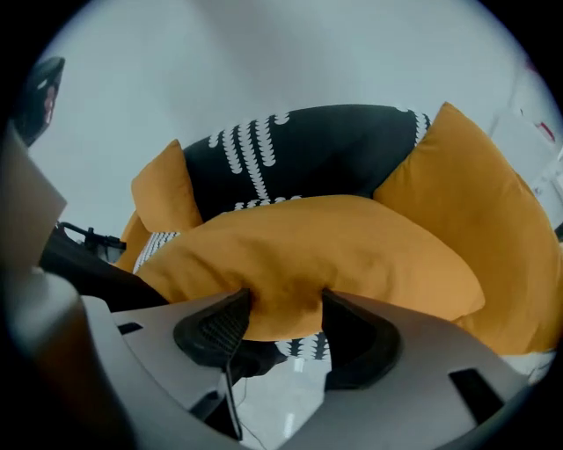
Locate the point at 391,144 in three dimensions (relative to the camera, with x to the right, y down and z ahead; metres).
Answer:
(0.349, -0.263, 0.315)

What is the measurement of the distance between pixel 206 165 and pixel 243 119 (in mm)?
237

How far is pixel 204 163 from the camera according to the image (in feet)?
1.536

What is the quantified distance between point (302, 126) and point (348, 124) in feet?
0.471

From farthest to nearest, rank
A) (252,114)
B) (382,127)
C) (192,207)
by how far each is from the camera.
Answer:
(192,207) → (252,114) → (382,127)

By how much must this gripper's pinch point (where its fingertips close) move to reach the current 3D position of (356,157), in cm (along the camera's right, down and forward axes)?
(24.7, -27.7, 26.7)

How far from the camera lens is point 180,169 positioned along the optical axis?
16.13 inches

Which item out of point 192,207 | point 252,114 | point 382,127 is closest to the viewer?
point 382,127

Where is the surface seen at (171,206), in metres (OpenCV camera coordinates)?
(-0.434, -0.079, 0.427)

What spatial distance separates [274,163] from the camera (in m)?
0.439

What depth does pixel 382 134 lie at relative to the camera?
308 mm

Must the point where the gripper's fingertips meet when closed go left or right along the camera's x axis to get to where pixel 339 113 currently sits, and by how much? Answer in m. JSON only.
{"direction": "right", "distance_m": 0.180}

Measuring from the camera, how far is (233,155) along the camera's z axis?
43.5 centimetres

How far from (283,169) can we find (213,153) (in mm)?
281

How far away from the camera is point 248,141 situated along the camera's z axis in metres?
0.398

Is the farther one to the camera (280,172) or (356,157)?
(280,172)

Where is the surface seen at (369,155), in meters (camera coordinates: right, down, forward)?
(0.282, -0.232, 0.356)

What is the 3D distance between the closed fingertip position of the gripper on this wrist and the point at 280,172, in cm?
43.2

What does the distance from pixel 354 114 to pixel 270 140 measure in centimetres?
27.7

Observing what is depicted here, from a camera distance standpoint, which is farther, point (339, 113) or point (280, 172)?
point (280, 172)

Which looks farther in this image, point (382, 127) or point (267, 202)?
point (267, 202)

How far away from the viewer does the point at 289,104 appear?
1.101 ft

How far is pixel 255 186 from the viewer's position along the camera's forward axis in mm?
523

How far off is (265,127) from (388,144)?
0.401m

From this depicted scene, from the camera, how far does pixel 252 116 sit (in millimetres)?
377

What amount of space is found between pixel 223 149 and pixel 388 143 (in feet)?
1.865
